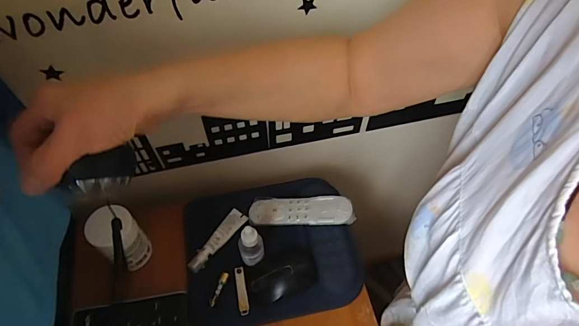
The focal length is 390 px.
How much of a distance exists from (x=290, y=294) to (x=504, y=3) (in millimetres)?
412

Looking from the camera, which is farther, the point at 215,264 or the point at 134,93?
the point at 215,264

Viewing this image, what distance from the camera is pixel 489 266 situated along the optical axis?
0.753 ft

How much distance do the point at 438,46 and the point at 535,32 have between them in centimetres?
8.7

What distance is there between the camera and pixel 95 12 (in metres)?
0.384

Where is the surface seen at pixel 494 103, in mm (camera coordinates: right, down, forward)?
(130, -38, 246)

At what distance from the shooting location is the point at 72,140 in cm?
27.6

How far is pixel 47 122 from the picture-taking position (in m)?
0.294

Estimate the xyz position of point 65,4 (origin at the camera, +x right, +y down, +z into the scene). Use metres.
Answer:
(-0.214, -0.152, 0.371)

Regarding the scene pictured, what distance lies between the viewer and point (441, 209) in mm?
281

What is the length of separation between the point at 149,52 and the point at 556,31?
0.382 m

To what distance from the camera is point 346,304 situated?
1.705ft

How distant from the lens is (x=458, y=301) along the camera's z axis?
0.258m

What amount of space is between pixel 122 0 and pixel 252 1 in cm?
13.0

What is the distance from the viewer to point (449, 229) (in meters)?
0.266

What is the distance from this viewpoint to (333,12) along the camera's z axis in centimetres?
44.9

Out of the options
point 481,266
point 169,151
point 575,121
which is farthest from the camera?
point 169,151

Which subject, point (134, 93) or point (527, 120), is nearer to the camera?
point (527, 120)

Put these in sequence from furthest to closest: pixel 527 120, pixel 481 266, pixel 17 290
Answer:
pixel 17 290, pixel 481 266, pixel 527 120

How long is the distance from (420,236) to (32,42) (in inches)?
16.53

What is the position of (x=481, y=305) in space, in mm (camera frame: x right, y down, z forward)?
(120, 89, 242)

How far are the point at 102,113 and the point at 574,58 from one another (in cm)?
29.2

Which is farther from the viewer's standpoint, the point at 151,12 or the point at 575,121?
the point at 151,12
